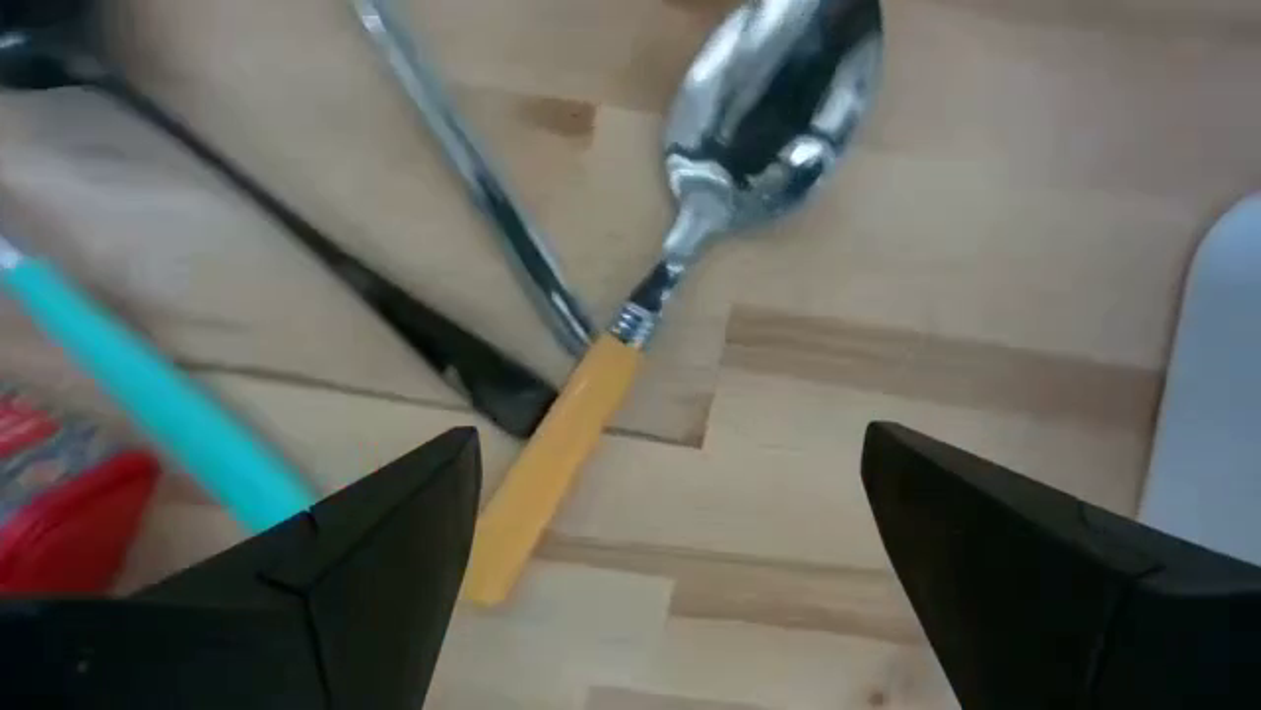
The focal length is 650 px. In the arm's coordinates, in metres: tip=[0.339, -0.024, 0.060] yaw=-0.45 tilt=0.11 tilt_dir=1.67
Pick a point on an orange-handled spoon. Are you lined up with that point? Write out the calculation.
Orange-handled spoon: at (594, 397)
Going straight down, the gripper lands at: (682, 351)
Offset right in the picture ≈ -0.024 m
Offset up in the picture ≈ -0.010 m
Picture right, in the arm's axes = (cos(yaw), sin(yaw)) = (cos(-0.45), sin(-0.45)) = (0.900, -0.435)
Picture up, in the arm's axes = (-sin(yaw), cos(yaw)) = (0.435, 0.900)
Move = offset right × picture right + offset up × picture up = -0.024 × (0.900, -0.435) + (-0.010) × (0.435, 0.900) = (-0.026, 0.001) m
New position = tip + move = (0.339, -0.024) + (-0.026, 0.001) = (0.313, -0.023) m
Distance to move = √((-0.026)² + 0.001²) = 0.026 m
Lined up (within 0.02 m)? 0.026 ≥ 0.02, so no
